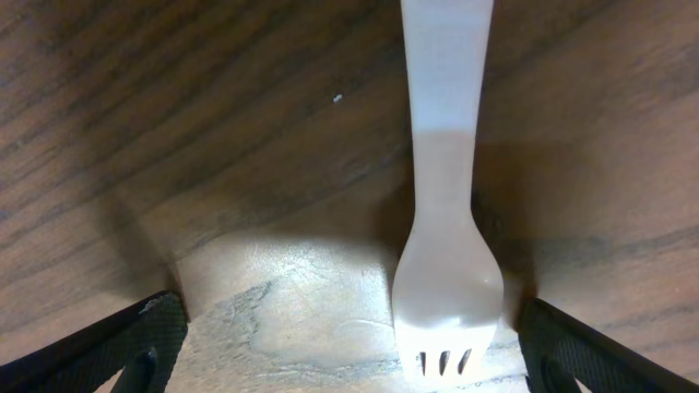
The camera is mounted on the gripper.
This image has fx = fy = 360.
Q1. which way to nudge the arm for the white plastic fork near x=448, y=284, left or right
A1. right

